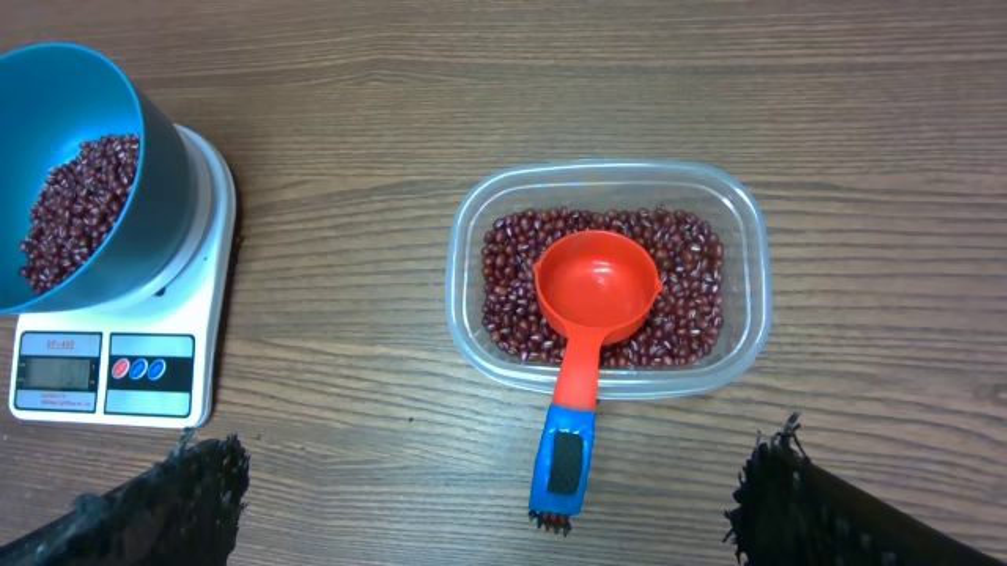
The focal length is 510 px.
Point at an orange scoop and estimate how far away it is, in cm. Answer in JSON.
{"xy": [595, 269], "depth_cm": 29.7}
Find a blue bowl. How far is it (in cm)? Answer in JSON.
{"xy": [71, 101], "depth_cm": 34.6}
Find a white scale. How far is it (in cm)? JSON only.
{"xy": [114, 359], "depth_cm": 35.4}
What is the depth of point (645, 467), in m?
0.303
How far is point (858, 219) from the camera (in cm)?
31.5
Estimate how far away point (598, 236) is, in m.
0.290
